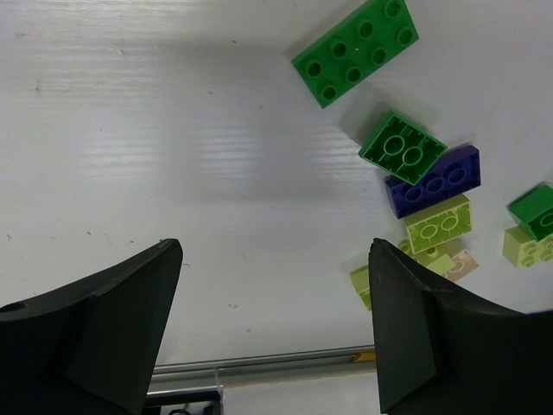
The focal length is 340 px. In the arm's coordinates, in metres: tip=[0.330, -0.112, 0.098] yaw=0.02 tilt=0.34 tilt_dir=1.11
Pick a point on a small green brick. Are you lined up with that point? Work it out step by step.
Small green brick: pixel (523, 251)
Going straight down, the gripper lands at: (246, 164)
Error right in the picture: about 0.227 m
Error up in the picture: about -0.087 m
Picture right, in the arm's axes = (cos(yaw), sin(yaw)) = (cos(0.02), sin(0.02)) = (1.000, 0.020)
Picture up, in the arm's axes = (-sin(yaw), cos(yaw)) = (-0.020, 1.000)
Move = error right * picture right + error up * picture up = 0.227 * (1.000, 0.020) + (-0.087) * (-0.020, 1.000) = (0.229, -0.082) m
Goal = tip + move = (0.330, -0.112) + (0.229, -0.082) = (0.559, -0.194) m
Length of the move = sqrt(0.229^2 + (-0.082)^2) = 0.243 m
Lined up (within 0.02 m)? 0.243 >= 0.02, so no
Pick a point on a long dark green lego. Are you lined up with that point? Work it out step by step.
Long dark green lego: pixel (371, 36)
Going straight down, the gripper lands at: (246, 164)
Error right in the picture: about 0.068 m
Error up in the picture: about 0.076 m
Picture right, in the arm's axes = (cos(yaw), sin(yaw)) = (cos(0.02), sin(0.02)) = (1.000, 0.020)
Picture up, in the arm's axes = (-sin(yaw), cos(yaw)) = (-0.020, 1.000)
Move = error right * picture right + error up * picture up = 0.068 * (1.000, 0.020) + 0.076 * (-0.020, 1.000) = (0.066, 0.077) m
Goal = tip + move = (0.330, -0.112) + (0.066, 0.077) = (0.396, -0.035) m
Length of the move = sqrt(0.066^2 + 0.077^2) = 0.101 m
Lined up (within 0.02 m)? 0.101 >= 0.02, so no
